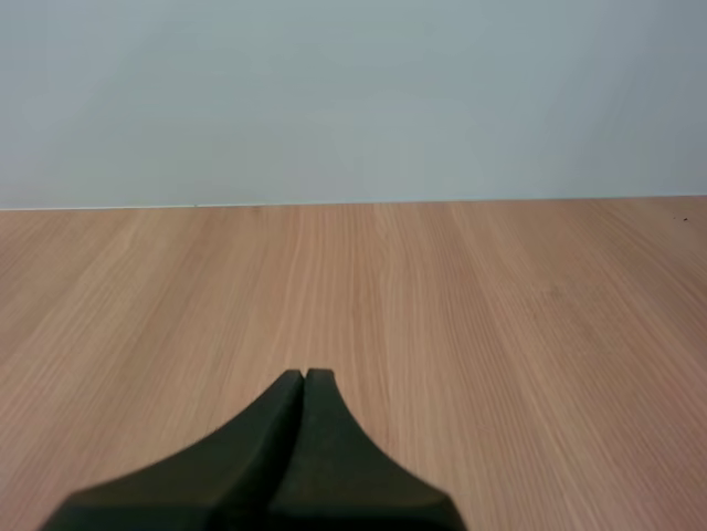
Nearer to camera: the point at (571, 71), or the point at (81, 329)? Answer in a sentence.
Of the two, the point at (571, 71) and the point at (81, 329), the one nearest the camera is the point at (81, 329).
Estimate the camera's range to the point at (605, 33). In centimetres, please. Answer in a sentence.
The range from the camera to the point at (605, 33) is 37.1 centimetres.
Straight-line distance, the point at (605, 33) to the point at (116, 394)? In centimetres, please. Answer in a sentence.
Taking depth into account, the point at (605, 33) and the point at (116, 394) are 47.9 centimetres apart.
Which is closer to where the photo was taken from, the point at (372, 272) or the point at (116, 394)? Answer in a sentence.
Between the point at (372, 272) and the point at (116, 394), the one more in the foreground is the point at (116, 394).
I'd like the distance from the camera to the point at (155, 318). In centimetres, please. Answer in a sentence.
Measured from the camera, the point at (155, 318) is 33.4 centimetres away.
